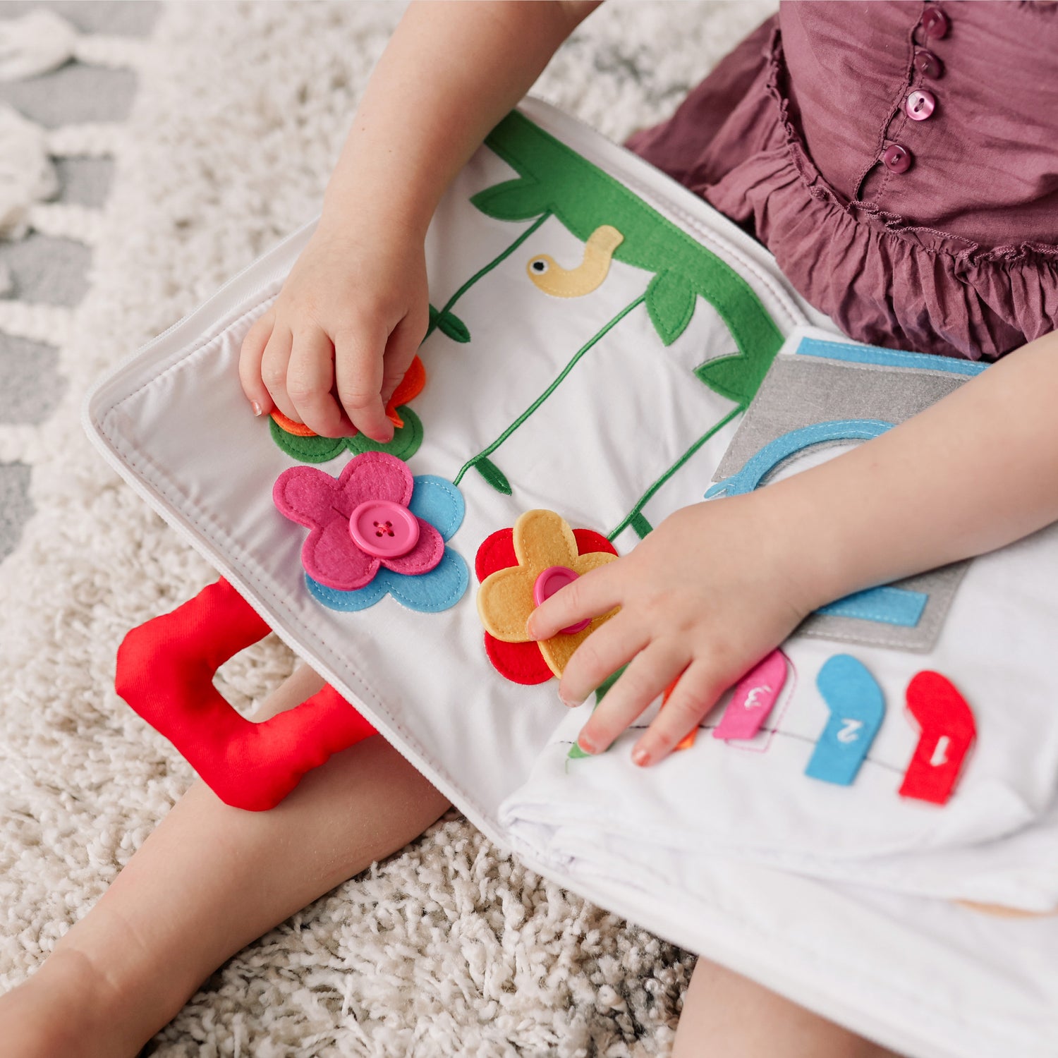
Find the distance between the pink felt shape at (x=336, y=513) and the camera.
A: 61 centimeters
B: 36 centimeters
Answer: A
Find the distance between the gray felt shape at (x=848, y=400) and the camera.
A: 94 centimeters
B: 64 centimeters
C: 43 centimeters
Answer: B
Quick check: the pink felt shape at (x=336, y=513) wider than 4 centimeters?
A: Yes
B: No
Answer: A
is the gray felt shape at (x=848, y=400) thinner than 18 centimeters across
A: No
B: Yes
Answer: B
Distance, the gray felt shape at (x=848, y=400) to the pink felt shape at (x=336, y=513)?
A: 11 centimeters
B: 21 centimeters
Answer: B
